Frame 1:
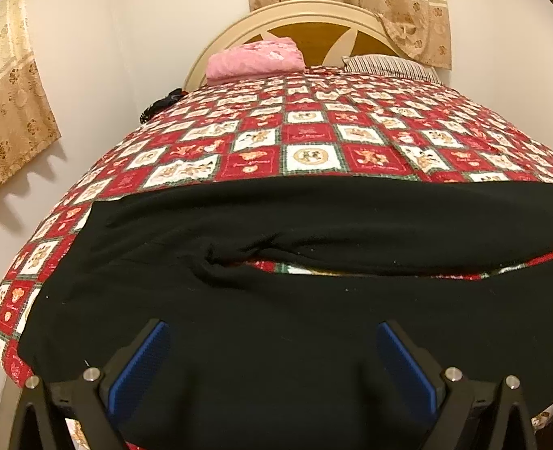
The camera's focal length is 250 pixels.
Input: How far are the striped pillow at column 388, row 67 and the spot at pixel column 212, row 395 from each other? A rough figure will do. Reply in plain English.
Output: Just about 66 inches.
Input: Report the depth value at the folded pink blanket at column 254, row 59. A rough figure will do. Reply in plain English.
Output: Its depth is about 47 inches.
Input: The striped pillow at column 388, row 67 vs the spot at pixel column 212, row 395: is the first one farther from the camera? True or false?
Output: true
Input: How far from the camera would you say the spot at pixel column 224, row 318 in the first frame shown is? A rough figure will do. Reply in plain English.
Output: It's roughly 7 inches from the lens.
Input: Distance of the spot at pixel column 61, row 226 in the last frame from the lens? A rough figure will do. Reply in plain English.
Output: Somewhere near 13 inches.
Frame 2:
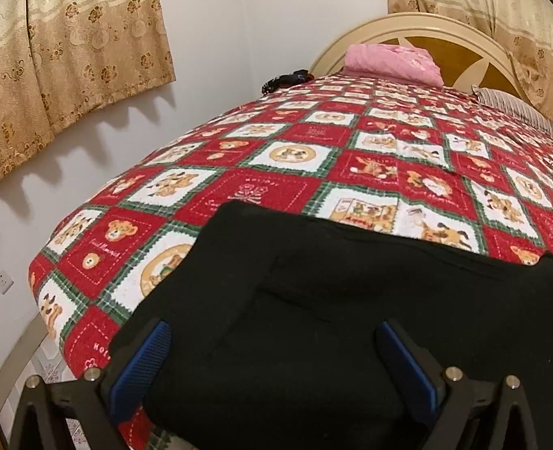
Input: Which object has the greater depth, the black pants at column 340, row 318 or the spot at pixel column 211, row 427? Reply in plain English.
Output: The black pants at column 340, row 318.
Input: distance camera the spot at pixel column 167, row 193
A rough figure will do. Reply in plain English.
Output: Depth: 9 inches.
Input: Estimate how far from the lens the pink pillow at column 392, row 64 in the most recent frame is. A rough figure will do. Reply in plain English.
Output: That's 40 inches.
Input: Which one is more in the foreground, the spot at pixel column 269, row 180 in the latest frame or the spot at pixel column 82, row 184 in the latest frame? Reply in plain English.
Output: The spot at pixel column 269, row 180 in the latest frame sits closer.
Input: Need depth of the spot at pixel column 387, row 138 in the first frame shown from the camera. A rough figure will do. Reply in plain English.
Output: Somewhere near 15 inches.
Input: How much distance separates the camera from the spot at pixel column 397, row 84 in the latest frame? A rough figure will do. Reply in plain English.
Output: Estimated at 38 inches.
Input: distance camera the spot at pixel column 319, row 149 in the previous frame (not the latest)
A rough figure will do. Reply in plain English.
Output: It's about 15 inches away.
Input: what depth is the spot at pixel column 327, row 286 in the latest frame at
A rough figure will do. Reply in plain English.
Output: The depth is 5 inches.
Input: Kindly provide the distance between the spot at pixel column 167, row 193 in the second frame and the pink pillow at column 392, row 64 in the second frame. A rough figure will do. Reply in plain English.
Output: About 54 inches apart.
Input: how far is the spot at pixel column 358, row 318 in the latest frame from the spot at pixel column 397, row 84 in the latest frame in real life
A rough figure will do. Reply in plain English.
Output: Around 49 inches, point to point.
